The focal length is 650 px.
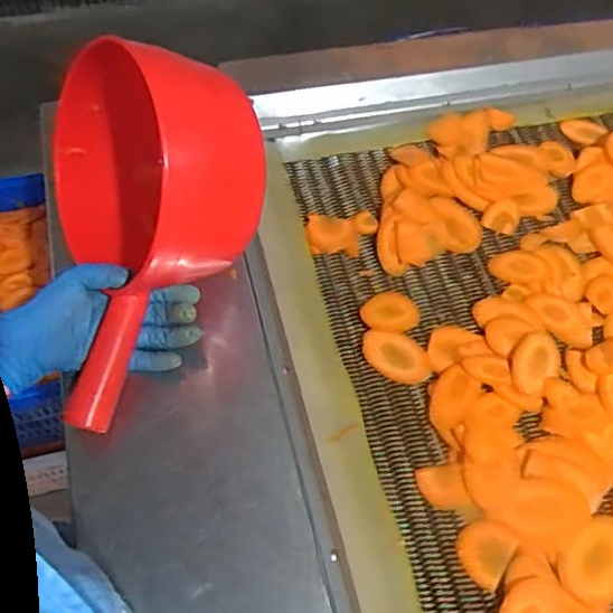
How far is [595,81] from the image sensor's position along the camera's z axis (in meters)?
0.822

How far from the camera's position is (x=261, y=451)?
54.0 cm

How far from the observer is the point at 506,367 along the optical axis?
0.632 meters

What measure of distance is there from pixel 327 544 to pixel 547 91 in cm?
61.7

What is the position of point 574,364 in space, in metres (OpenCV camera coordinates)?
(0.263, 0.057, 0.637)

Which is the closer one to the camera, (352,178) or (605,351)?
(605,351)

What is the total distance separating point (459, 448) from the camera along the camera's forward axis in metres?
0.592

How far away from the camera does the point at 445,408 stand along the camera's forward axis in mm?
610

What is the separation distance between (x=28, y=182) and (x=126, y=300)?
0.751m

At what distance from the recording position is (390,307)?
66.2cm

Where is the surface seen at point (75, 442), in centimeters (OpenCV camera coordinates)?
(-19.0, 11.2, 53.4)

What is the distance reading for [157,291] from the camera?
573 millimetres

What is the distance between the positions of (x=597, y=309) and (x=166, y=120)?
0.468m

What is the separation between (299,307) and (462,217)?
0.221m

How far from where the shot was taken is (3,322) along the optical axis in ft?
1.688

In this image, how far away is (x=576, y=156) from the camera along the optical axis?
0.766 metres

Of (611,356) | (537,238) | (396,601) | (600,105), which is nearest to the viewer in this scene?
(396,601)

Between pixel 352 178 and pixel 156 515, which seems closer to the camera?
pixel 156 515

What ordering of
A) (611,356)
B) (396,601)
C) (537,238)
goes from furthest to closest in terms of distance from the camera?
(537,238) → (611,356) → (396,601)

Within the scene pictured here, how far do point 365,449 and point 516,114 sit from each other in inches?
18.82

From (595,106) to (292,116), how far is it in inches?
15.28

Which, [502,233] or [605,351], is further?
[502,233]

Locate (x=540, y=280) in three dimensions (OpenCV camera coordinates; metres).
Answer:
(0.247, -0.028, 0.683)
